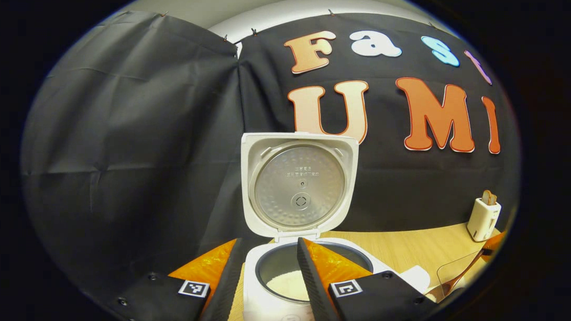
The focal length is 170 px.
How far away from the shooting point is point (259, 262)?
0.240 meters

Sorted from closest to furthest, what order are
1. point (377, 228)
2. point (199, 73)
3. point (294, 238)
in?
point (294, 238) < point (377, 228) < point (199, 73)

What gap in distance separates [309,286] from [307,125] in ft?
2.098

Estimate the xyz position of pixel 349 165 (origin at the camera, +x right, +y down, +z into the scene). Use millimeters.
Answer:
(136, 10, 337)

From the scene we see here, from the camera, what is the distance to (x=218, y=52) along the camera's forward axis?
0.808 meters

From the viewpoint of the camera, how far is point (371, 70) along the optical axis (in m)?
0.522

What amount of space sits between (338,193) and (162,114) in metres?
0.661

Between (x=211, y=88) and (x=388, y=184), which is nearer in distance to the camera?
(x=388, y=184)

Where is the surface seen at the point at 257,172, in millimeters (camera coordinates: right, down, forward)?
(-52, 25, 309)

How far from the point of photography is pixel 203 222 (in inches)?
23.51

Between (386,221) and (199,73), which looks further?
(199,73)

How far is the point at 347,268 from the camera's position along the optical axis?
3.41 inches

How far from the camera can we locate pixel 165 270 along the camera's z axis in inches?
15.49

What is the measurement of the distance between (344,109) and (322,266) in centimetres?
61.1

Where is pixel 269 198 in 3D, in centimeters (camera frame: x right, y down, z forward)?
(-3.1, 8.6, 32.6)

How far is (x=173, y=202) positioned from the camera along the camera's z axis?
50.7cm

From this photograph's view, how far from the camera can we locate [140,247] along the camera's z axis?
0.346 meters

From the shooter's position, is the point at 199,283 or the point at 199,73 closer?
the point at 199,283

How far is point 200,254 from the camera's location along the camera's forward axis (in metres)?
0.543

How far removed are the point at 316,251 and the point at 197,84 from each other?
0.860 m

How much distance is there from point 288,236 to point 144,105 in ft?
2.239

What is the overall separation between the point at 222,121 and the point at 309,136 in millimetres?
588

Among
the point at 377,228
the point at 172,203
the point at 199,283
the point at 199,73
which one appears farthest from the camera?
the point at 199,73
